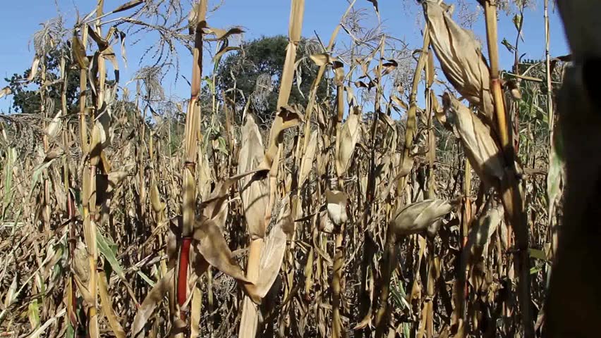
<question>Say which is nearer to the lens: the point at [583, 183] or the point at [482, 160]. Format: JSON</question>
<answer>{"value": "point at [583, 183]"}</answer>
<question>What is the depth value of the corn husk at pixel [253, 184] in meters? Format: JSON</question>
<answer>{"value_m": 1.80}</answer>
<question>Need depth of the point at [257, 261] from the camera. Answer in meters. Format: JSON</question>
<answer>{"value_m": 1.81}</answer>
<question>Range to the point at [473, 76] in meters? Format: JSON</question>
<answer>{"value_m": 1.58}</answer>
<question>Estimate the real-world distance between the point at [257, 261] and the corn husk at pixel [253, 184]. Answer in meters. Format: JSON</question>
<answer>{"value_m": 0.17}</answer>
